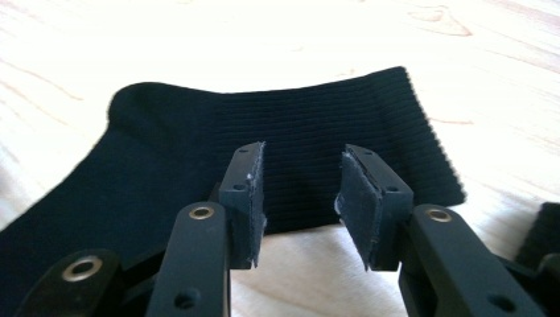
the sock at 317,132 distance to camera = 5.6 inches
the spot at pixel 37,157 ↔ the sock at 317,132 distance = 5.5 inches
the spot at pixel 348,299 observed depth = 4.4 inches
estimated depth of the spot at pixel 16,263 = 4.6 inches
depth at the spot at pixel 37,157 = 5.6 inches
